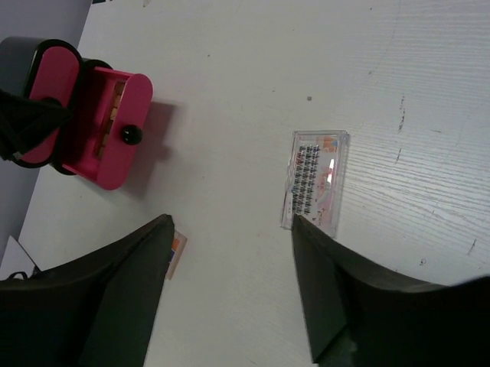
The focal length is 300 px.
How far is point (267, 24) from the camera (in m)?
0.427
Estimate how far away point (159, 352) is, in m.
0.444
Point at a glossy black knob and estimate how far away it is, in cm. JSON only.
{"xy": [132, 134], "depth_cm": 43.1}
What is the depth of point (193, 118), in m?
0.483
